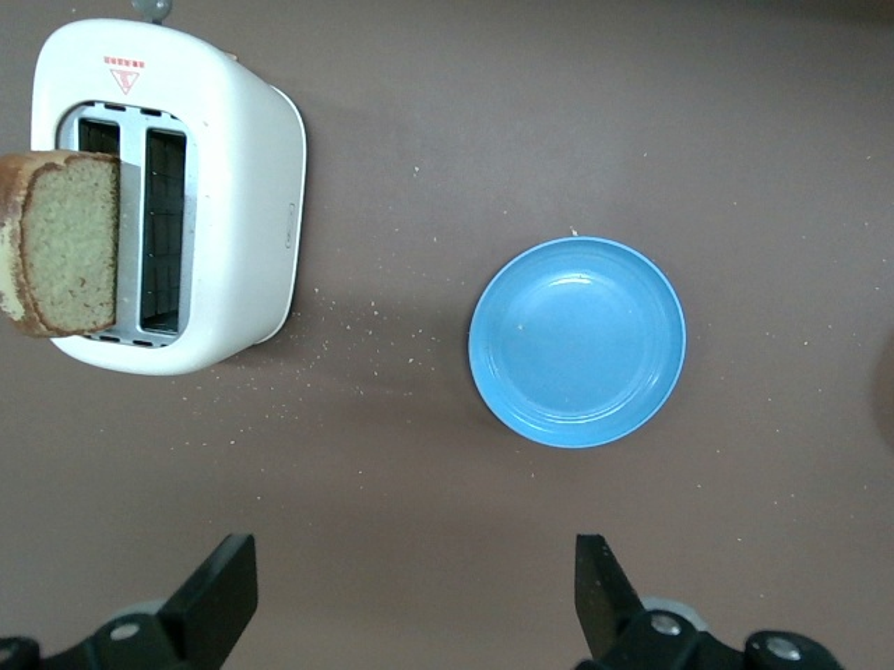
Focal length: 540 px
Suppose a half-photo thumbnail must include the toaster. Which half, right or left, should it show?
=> Left.
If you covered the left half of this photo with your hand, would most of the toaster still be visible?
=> No.
